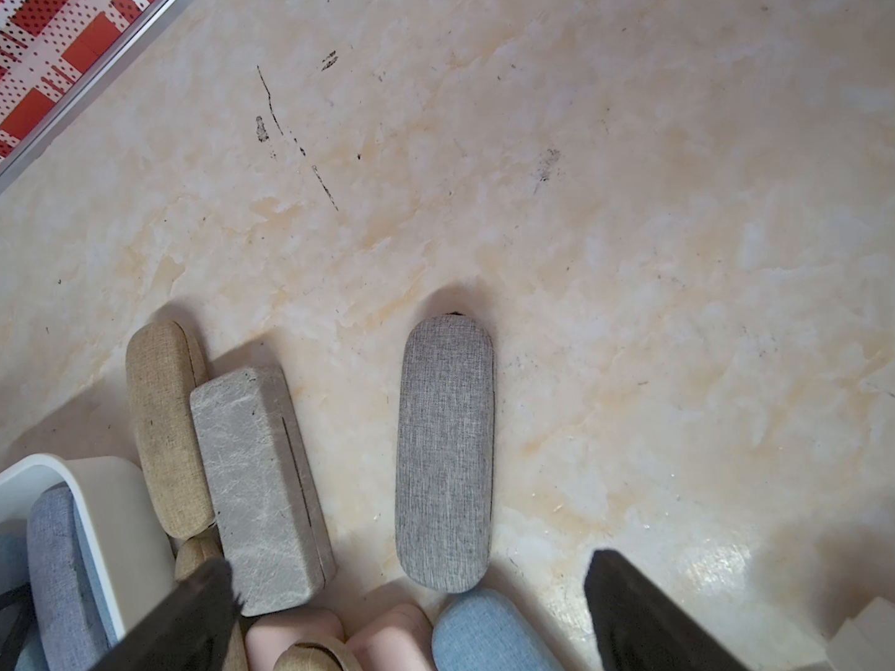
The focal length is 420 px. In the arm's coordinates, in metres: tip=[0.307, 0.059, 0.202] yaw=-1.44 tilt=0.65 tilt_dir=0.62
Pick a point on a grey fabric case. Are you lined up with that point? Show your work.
Grey fabric case: at (446, 384)
Spot straight below the gripper: (508, 466)
Gap right in the picture ≈ -0.033 m
Gap up in the picture ≈ 0.051 m
Picture right, in the arm's axes = (cos(yaw), sin(yaw)) = (cos(-1.44), sin(-1.44)) = (0.130, -0.991)
Picture up, in the arm's axes = (-sin(yaw), cos(yaw)) = (0.991, 0.130)
Move = gap right × picture right + gap up × picture up = -0.033 × (0.130, -0.991) + 0.051 × (0.991, 0.130) = (0.046, 0.039) m
New position = tip + move = (0.307, 0.059) + (0.046, 0.039) = (0.353, 0.098) m
Distance to move = √(0.046² + 0.039²) = 0.060 m
Lined up (within 0.02 m)? 0.060 ≥ 0.02, so no
